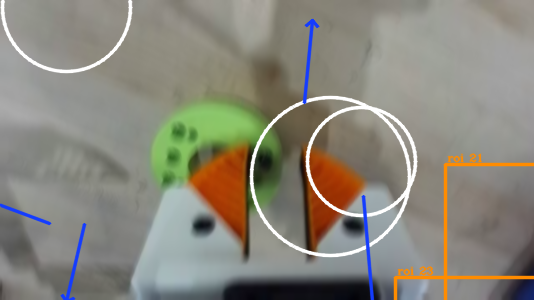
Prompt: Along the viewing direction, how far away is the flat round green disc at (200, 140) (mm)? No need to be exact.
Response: 208

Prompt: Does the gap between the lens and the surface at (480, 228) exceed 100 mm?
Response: Yes.

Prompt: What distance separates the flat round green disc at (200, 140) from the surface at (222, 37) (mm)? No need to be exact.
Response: 70

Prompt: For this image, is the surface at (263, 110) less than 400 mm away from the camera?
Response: Yes.

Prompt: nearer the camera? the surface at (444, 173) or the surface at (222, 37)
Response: surface at (222, 37)

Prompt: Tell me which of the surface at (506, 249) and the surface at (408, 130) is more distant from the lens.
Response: surface at (506, 249)

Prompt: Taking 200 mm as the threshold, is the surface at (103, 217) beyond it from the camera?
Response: Yes.

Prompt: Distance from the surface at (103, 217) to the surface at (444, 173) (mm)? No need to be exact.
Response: 270

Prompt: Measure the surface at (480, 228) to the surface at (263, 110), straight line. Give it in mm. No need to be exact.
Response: 201

